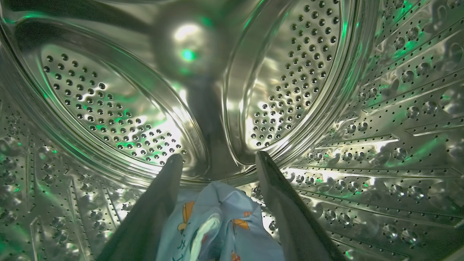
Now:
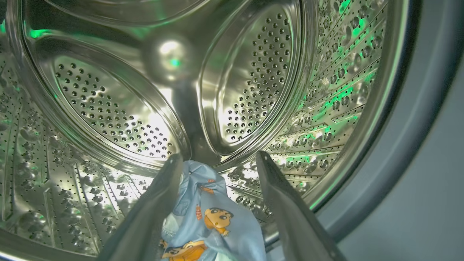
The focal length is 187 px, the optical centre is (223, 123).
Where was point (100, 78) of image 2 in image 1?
[99, 73]
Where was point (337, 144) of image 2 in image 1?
[418, 167]
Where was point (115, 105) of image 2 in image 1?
[118, 106]
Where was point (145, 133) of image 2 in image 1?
[155, 139]
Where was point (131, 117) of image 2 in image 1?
[138, 121]
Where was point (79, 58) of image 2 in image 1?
[71, 48]
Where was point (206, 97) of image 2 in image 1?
[232, 96]
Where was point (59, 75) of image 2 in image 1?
[48, 70]
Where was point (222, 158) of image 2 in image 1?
[244, 167]
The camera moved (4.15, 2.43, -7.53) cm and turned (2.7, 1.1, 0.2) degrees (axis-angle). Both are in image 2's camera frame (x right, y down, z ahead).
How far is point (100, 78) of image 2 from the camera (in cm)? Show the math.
Same point in image 1: (99, 73)
Lens distortion: small
Corrected for the turn = (99, 73) rotated by (-2.7, -1.1, -0.2) degrees = (95, 82)
Disparity in x = 95 − 100 = -5 px, too small to triangulate
Depth by eye ≈ 36.2 cm
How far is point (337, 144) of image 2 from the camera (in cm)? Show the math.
Same point in image 1: (418, 167)
Lens distortion: too large to triangulate
Depth by eye ≈ 26.3 cm
